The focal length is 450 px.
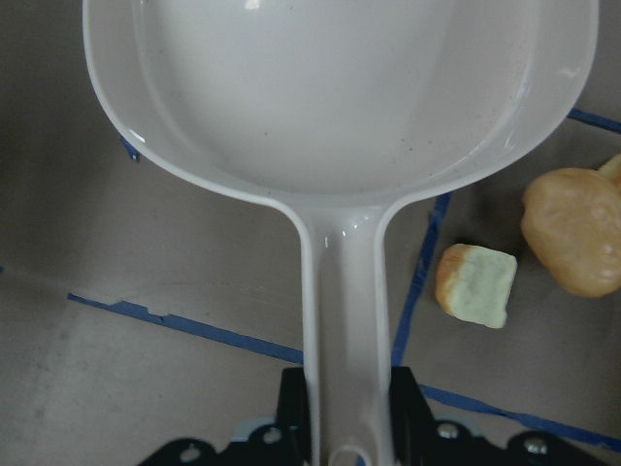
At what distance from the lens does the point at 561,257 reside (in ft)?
1.094

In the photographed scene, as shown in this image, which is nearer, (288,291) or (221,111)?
(221,111)

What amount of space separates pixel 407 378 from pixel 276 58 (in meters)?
0.164

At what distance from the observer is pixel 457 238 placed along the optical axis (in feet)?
1.245

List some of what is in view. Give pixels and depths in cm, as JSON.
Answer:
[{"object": "pale chunk", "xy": [474, 285], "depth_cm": 35.4}, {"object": "pan", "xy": [340, 86], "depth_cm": 22.4}, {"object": "ball", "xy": [573, 233], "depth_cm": 32.6}]

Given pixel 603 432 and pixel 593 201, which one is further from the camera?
pixel 603 432

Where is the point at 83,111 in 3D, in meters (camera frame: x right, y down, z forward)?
(-0.186, -0.099, 0.366)

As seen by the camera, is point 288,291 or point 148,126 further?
point 288,291

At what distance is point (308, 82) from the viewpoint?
0.737ft

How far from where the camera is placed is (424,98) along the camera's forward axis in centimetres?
22.0

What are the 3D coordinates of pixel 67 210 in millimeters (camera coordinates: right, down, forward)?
(-200, -19, 369)

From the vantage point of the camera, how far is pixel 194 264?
1.228 ft

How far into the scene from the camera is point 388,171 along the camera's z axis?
21.5 centimetres

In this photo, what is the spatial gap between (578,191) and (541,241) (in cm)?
4.3

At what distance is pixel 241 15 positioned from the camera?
22.6 centimetres

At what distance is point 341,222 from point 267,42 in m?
0.115

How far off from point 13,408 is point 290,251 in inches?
10.40

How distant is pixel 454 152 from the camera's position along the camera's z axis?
21.0cm
